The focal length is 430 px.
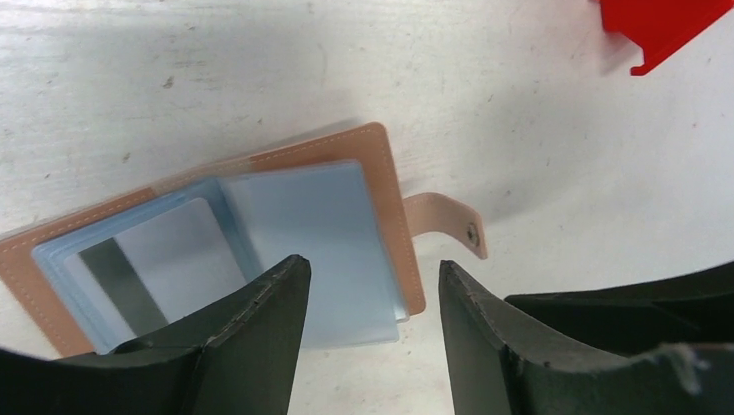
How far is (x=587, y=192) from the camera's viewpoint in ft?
1.051

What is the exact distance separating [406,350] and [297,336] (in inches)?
6.46

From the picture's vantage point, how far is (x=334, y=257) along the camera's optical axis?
196mm

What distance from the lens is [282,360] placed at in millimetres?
113

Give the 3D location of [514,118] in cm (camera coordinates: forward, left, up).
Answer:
(26.3, -9.1, 5.5)

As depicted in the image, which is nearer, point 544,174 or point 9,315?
point 9,315

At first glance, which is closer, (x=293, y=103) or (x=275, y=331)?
(x=275, y=331)

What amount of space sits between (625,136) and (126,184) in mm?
331

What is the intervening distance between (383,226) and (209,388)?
133 millimetres

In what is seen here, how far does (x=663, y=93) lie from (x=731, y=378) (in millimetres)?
376

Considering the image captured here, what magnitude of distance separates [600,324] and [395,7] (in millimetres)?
168

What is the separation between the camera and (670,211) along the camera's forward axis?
0.388 meters

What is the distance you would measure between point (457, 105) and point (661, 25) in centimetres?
12.7

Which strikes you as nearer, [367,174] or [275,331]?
[275,331]

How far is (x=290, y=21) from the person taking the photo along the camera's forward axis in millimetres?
188

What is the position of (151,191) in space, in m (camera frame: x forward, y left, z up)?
(0.181, 0.088, 0.007)

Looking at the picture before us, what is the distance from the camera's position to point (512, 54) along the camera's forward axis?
0.248 meters

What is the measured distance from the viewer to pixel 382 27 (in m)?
0.207

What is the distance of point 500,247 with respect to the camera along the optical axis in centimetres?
29.2

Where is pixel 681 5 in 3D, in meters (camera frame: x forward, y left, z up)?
(0.223, -0.168, 0.108)

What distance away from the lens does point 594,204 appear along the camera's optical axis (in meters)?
0.328

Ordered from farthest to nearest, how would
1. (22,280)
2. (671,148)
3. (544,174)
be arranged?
(671,148), (544,174), (22,280)

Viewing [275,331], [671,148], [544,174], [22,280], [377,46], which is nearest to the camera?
[275,331]
